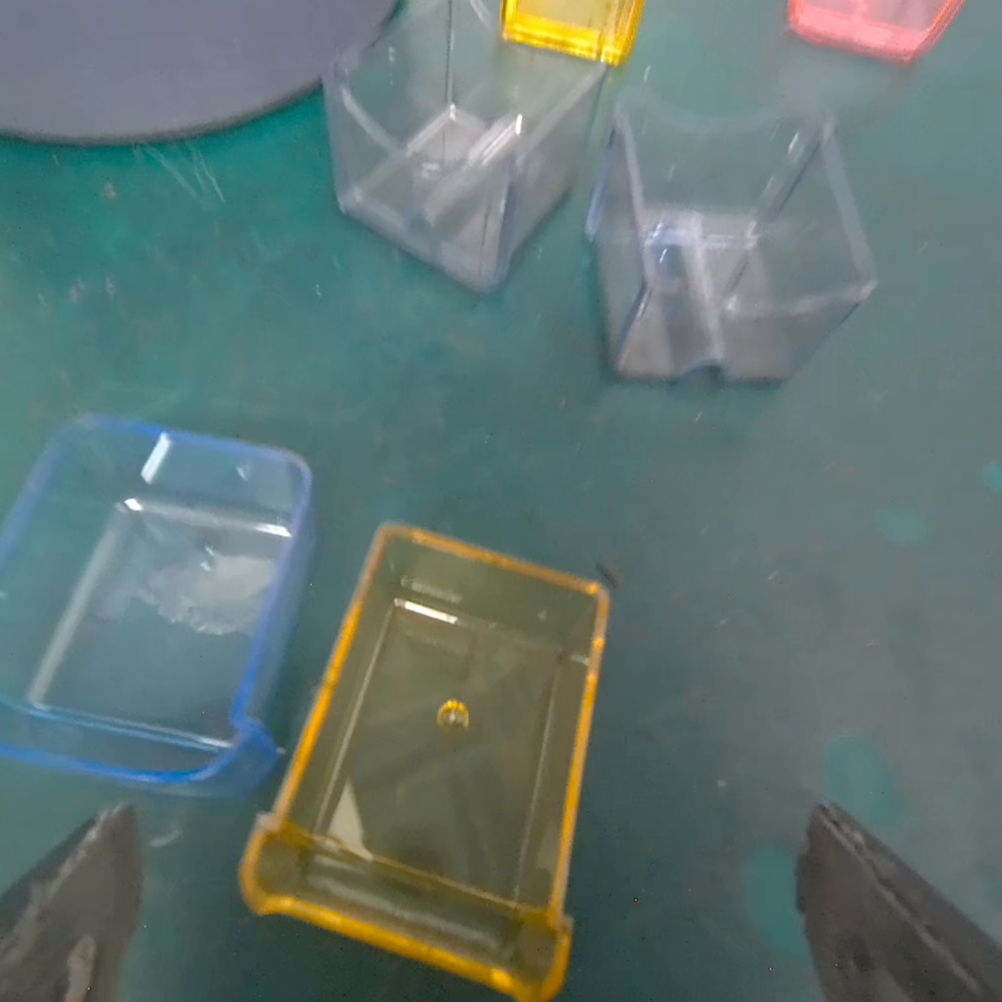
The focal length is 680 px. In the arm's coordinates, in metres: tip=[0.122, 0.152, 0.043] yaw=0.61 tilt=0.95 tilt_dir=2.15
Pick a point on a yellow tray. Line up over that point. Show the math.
Yellow tray: at (413, 836)
Where the gripper would land: (455, 847)
Gap right in the picture ≈ -0.007 m
Gap up in the picture ≈ 0.002 m
Picture right, in the arm's axes = (cos(yaw), sin(yaw)) = (cos(0.61), sin(0.61)) = (0.820, 0.573)
Picture up, in the arm's axes = (-sin(yaw), cos(yaw)) = (-0.573, 0.820)
Move = gap right · picture right + gap up · picture up = -0.007 · (0.820, 0.573) + 0.002 · (-0.573, 0.820) = (-0.007, -0.002) m
New position = tip + move = (0.122, 0.152) + (-0.007, -0.002) = (0.115, 0.150) m
Length of the move = √((-0.007)² + (-0.002)²) = 0.007 m
Lined up to begin with (within 0.02 m)? 0.007 < 0.02, so yes
